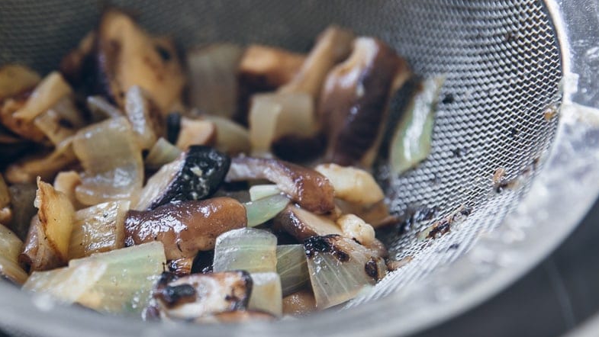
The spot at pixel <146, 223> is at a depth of 21 cm.
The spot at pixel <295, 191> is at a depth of 22 cm.
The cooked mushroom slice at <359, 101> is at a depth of 24 cm.
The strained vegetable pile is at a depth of 22 cm.
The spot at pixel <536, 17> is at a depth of 22 cm.
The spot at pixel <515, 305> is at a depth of 17 cm.
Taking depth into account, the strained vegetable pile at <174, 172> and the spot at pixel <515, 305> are 7 cm apart.
